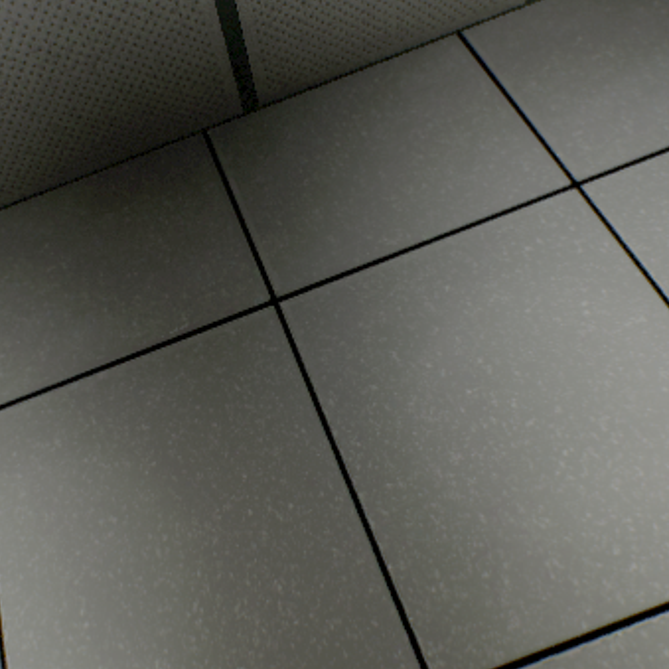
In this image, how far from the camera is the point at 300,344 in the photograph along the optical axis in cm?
173

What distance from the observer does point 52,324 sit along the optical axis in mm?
1797

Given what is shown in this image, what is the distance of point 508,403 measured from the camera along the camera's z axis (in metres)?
1.65

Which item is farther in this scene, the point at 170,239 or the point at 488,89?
the point at 488,89

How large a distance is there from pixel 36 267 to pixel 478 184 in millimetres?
1376

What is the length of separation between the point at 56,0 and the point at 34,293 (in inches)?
33.1

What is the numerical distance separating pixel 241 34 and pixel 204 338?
897 millimetres

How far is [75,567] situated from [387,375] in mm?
921

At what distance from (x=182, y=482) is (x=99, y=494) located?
22 centimetres

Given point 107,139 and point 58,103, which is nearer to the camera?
point 58,103

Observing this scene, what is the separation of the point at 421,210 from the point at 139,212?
34.5 inches

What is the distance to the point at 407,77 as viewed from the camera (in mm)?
2086

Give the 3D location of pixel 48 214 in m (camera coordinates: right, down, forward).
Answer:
(-0.95, -0.40, 1.96)

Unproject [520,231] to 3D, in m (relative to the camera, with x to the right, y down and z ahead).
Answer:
(0.50, -0.29, 1.84)

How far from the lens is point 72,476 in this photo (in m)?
1.62

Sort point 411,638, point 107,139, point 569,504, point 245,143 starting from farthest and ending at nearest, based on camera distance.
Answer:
1. point 245,143
2. point 107,139
3. point 569,504
4. point 411,638

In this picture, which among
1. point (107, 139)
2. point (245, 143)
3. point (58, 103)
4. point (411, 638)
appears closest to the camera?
point (411, 638)

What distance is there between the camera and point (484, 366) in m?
1.69

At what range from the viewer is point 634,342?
5.56 ft

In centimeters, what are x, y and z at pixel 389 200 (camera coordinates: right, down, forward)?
(15, -41, 190)

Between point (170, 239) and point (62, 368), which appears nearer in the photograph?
point (62, 368)

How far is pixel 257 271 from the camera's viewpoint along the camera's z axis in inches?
72.1

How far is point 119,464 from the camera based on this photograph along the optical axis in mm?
1625
